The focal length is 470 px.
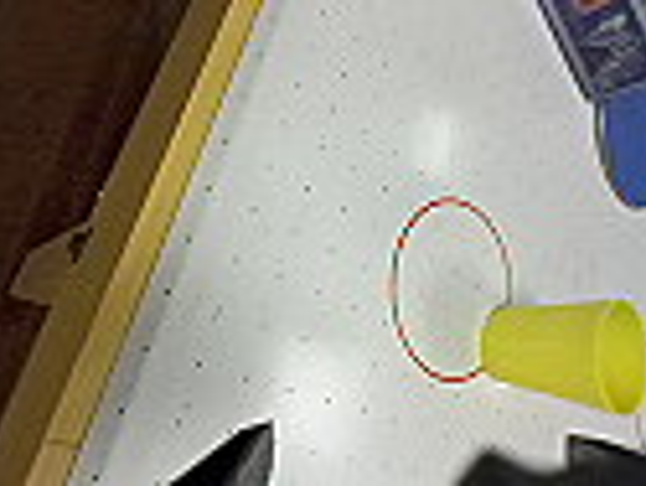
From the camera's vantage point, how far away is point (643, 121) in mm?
504

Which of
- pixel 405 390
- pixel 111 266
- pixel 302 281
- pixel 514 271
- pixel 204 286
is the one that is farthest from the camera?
pixel 514 271

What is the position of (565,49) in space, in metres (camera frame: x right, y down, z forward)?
(0.229, -0.183, 0.435)

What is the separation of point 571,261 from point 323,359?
28.5 cm

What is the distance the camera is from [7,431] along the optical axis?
23.7 cm

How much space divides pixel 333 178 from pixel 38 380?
17.8cm

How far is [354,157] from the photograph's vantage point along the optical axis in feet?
0.915

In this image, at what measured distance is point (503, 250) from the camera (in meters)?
0.359

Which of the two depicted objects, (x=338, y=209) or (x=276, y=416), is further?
(x=338, y=209)

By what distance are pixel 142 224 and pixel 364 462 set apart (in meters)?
0.179

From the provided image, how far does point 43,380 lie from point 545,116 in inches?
16.59

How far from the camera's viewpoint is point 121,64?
3.115 feet

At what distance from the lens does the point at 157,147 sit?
21.3 centimetres

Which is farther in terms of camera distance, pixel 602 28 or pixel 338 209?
pixel 602 28

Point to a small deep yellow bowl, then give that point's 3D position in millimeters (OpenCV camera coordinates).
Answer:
(565, 354), at (146, 67, 277)

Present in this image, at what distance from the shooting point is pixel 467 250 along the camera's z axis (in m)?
0.332

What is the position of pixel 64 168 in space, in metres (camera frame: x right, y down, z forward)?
(-0.476, -0.139, 0.878)

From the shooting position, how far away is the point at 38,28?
87.3 centimetres

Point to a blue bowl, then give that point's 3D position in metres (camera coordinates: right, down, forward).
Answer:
[643, 142], at (0.351, -0.111, 0.504)
